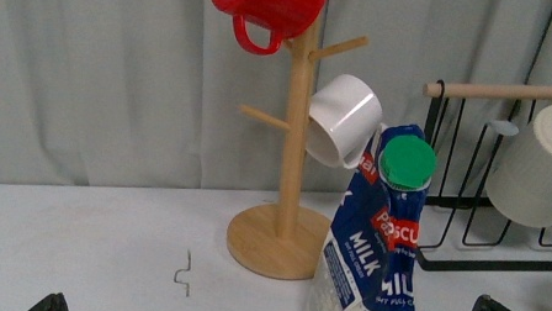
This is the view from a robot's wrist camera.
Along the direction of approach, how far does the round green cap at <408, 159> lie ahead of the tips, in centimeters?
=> 17.5 centimeters
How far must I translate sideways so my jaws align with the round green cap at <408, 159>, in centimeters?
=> right 10.2 centimeters
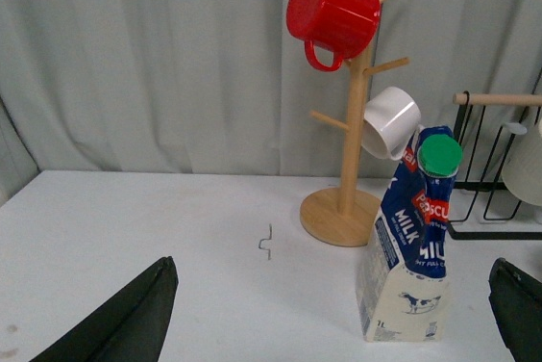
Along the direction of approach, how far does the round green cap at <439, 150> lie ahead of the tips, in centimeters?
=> 17.7 centimeters
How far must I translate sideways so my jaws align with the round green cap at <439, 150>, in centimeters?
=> right 10.1 centimeters
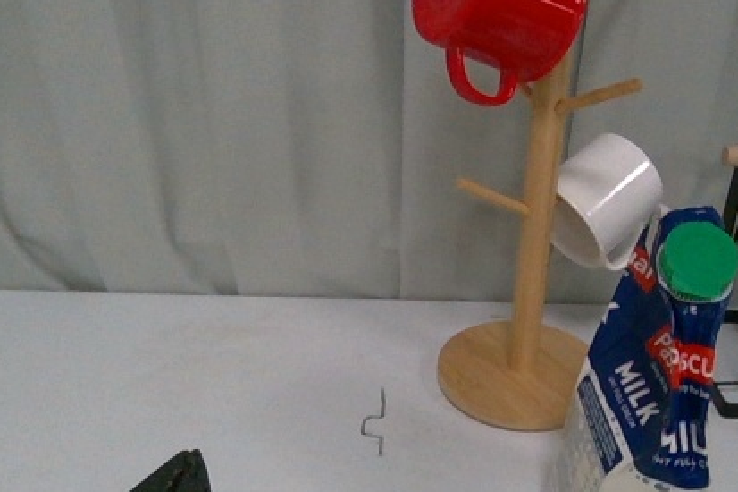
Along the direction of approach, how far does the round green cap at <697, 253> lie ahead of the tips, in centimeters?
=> 17.8 centimeters
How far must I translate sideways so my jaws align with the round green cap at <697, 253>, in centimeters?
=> right 10.1 centimeters
